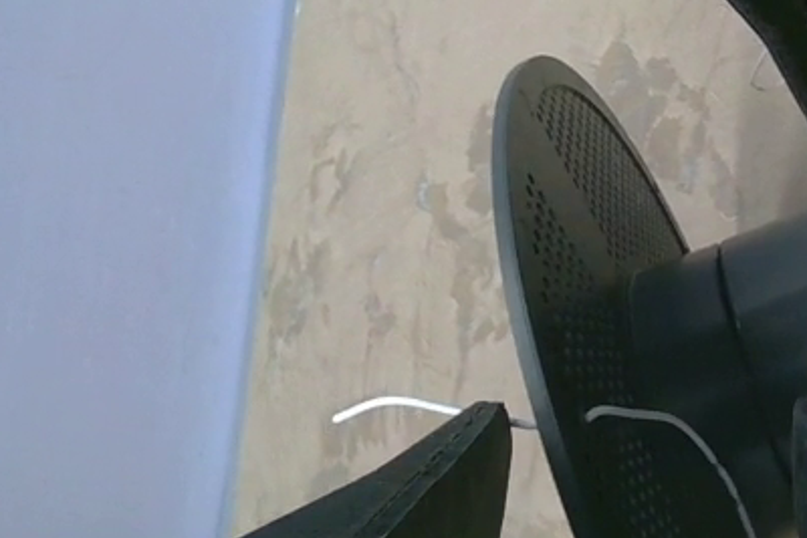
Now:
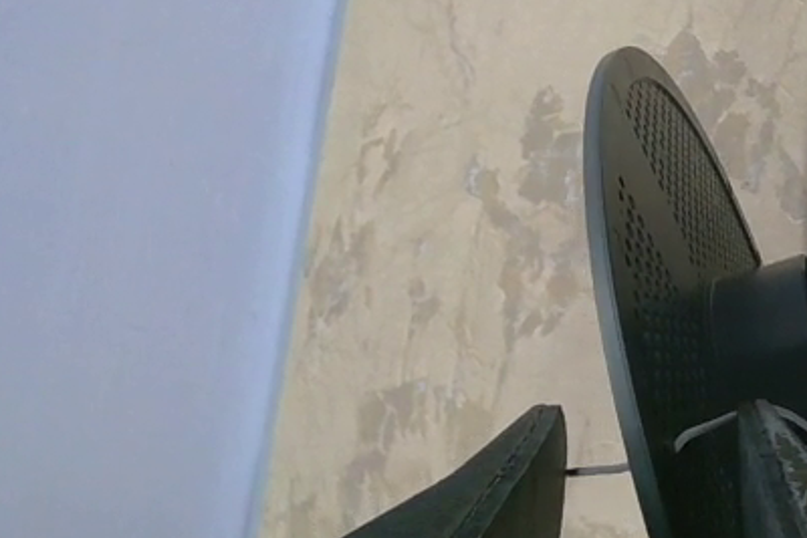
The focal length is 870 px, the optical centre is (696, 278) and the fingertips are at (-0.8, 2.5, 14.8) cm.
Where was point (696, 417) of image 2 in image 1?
[601, 398]
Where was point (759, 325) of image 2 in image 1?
[679, 311]
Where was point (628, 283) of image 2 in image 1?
[536, 270]
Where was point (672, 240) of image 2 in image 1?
[588, 234]
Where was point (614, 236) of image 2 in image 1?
[520, 227]
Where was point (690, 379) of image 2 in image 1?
[606, 362]
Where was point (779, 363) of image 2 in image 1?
[694, 346]
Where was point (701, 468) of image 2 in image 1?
[600, 443]
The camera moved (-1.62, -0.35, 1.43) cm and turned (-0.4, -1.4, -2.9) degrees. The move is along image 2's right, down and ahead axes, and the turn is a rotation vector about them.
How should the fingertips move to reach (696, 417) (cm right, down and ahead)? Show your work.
Match in image 1: (601, 398)
Lens distortion: small
Without the rotation = (601, 398) rotated by (0.4, 1.4, 2.9) degrees = (617, 387)
Parallax in x = 617 - 696 = -79 px
Pixels from centre = 617 - 696 = -79 px
Depth = (focal length * move right - pixels from centre * move ahead) / parallax = (870 * (-1.62) - (-79) * 1.43) / (-79) = (-1409.4 - (-112.97)) / (-79) = -1296.43 / (-79) = 16.4 cm
Right of the camera = (x - centre x) * depth / focal length = (696 - 696) * 16.4 / 870 = 0.0 cm
Down from the camera = (y - centre y) * depth / focal length = (417 - 278) * 16.4 / 870 = 2.6 cm
From the fingertips = (right, down, depth) - fingertips = (0.0, 2.6, 16.4) - (-0.8, 2.5, 14.8) = (0.8, 0.1, 1.6) cm
Between the fingers? maybe
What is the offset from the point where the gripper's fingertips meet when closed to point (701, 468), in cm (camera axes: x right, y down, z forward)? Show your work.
Match in image 1: (600, 443)
Lens distortion: small
Without the rotation = (600, 443) rotated by (0.4, 1.4, 2.9) degrees = (614, 432)
Parallax in x = 614 - 701 = -87 px
Pixels from centre = 614 - 696 = -82 px
Depth = (focal length * move right - pixels from centre * move ahead) / parallax = (870 * (-1.62) - (-82) * 1.43) / (-87) = (-1409.4 - (-117.26)) / (-87) = -1292.14 / (-87) = 14.9 cm
Right of the camera = (x - centre x) * depth / focal length = (701 - 696) * 14.9 / 870 = 0.1 cm
Down from the camera = (y - centre y) * depth / focal length = (468 - 278) * 14.9 / 870 = 3.3 cm
From the fingertips = (right, down, depth) - fingertips = (0.1, 3.3, 14.9) - (-0.8, 2.5, 14.8) = (0.9, 0.8, 0.1) cm
Between the fingers? yes
